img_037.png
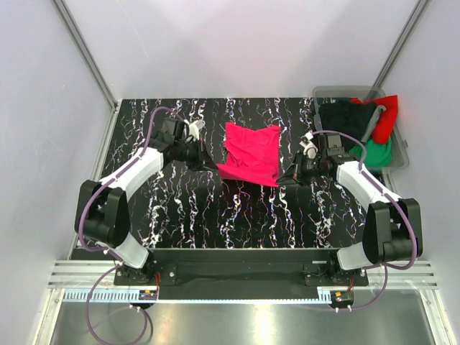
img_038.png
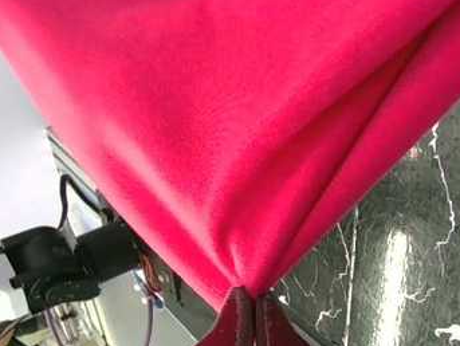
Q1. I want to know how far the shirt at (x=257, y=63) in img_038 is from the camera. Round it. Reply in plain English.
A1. 16 centimetres.

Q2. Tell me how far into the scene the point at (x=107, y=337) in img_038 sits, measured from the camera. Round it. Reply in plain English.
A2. About 108 centimetres from the camera.

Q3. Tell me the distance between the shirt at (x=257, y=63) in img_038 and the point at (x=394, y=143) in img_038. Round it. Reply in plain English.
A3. About 5 centimetres, straight-line.

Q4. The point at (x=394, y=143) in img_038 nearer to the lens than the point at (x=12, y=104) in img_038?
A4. yes

